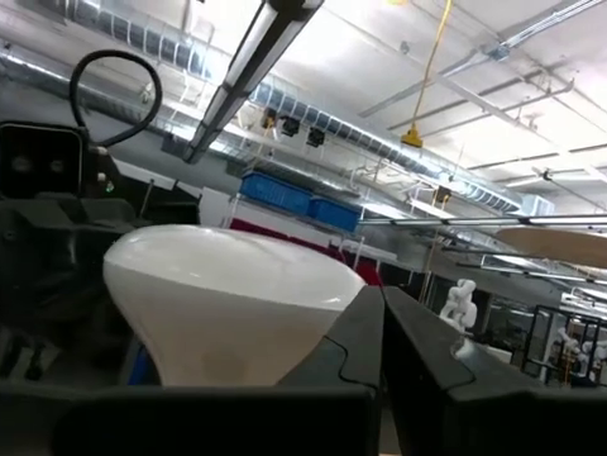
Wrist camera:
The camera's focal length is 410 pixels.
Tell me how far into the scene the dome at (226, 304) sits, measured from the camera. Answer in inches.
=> Somewhere near 4.5in.
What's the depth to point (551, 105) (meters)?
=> Somewhere near 3.016m.
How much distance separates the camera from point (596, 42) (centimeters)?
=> Looks like 234.3cm.
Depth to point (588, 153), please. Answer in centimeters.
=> Roughly 345.4cm from the viewpoint.
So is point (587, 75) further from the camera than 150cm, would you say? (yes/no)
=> Yes.
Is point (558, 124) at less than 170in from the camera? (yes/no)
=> Yes.
